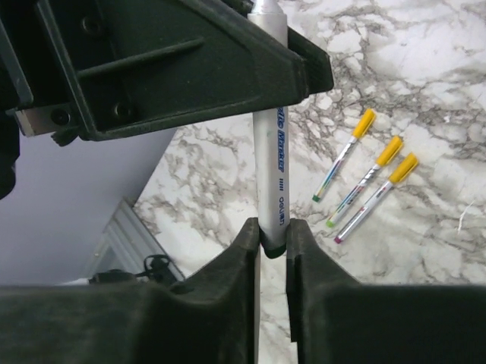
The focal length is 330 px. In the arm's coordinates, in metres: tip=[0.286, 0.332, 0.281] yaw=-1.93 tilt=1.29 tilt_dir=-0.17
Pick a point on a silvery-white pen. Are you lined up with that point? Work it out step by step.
Silvery-white pen: at (267, 15)
Spot straight below the gripper: (416, 270)
Gap right in the image ≈ 0.036 m, after correcting for the viewing angle (in raw pixels, the point is left of the landing spot)
Gap up in the image ≈ 0.051 m
Image right, in the arm's axes = (cos(yaw), sin(yaw)) = (cos(-1.93), sin(-1.93)) = (-0.352, -0.936)
Image up, in the arm's axes = (-sin(yaw), cos(yaw)) = (0.936, -0.352)
Move = gap right × image right + gap up × image up = 0.036 × (-0.352, -0.936) + 0.051 × (0.936, -0.352) = (0.035, -0.052) m
New position = tip + move = (0.286, 0.332) + (0.035, -0.052) = (0.321, 0.280) m
Length of the move = √(0.035² + (-0.052)²) = 0.063 m
Lined up (within 0.02 m)? 0.063 ≥ 0.02, so no
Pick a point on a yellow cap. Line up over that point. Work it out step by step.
Yellow cap: at (408, 164)
Spot straight below the gripper: (416, 270)
Gap right in the image ≈ 0.010 m, after correcting for the viewing angle (in raw pixels, the point is left of the landing spot)
Gap up in the image ≈ 0.119 m
Image right, in the arm's axes = (cos(yaw), sin(yaw)) = (cos(-1.93), sin(-1.93)) = (-0.352, -0.936)
Image up, in the arm's axes = (-sin(yaw), cos(yaw)) = (0.936, -0.352)
Move = gap right × image right + gap up × image up = 0.010 × (-0.352, -0.936) + 0.119 × (0.936, -0.352) = (0.108, -0.051) m
New position = tip + move = (0.286, 0.332) + (0.108, -0.051) = (0.394, 0.281) m
Length of the move = √(0.108² + (-0.051)²) = 0.119 m
Lined up before moving (within 0.02 m)? 0.119 ≥ 0.02, so no
